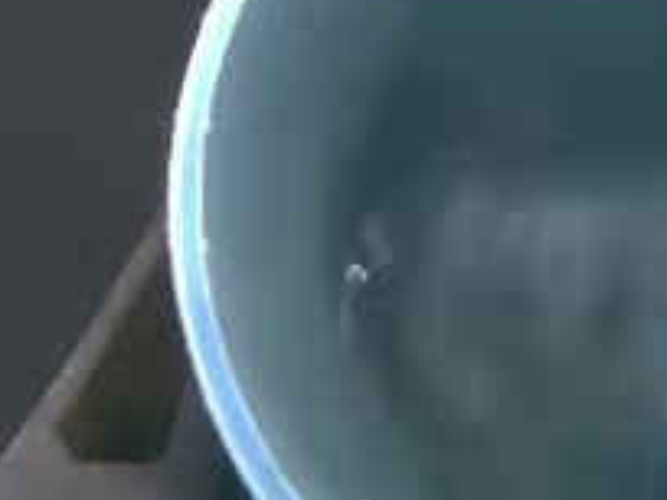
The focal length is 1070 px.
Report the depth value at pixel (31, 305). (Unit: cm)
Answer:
36.8
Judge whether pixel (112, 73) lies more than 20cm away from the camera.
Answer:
Yes.
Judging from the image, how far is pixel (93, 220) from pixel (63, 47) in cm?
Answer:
6.4
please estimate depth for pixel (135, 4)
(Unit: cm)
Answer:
41.8
